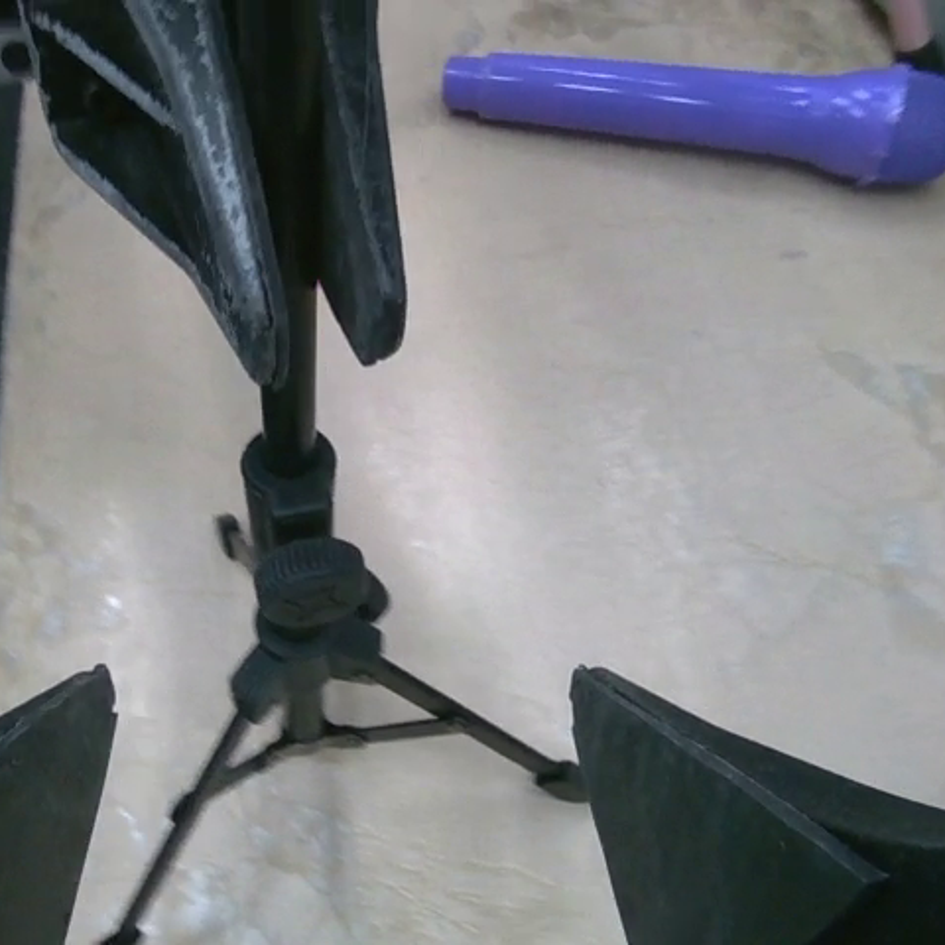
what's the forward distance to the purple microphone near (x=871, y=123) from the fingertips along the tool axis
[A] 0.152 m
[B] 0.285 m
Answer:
B
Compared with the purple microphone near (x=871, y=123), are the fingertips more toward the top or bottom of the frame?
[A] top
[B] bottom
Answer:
B
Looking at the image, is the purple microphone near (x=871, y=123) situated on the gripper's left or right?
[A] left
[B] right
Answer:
B
